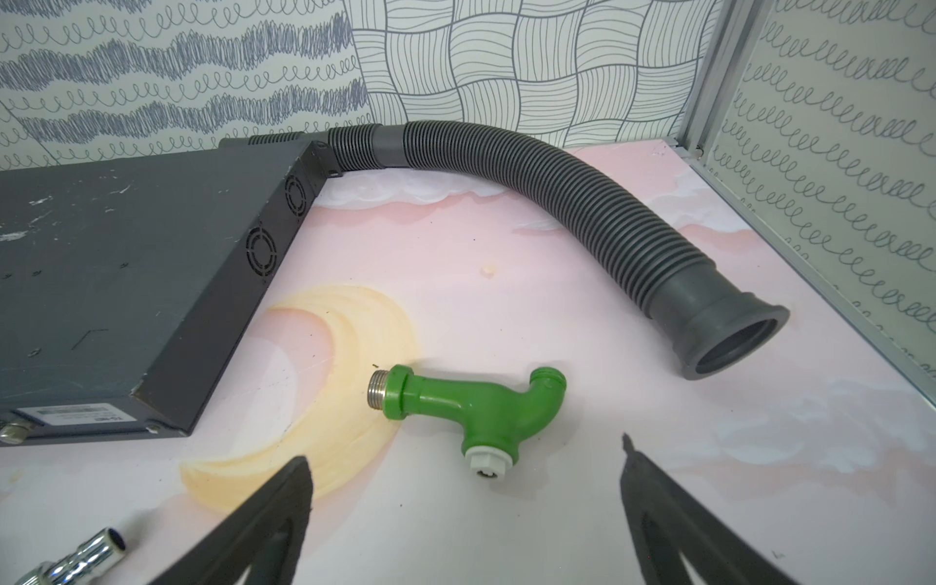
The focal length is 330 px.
Quick sanity check: is the green pipe fitting at (471, 405) closer than 4.3 centimetres to the end effector tips? Reply YES or NO. NO
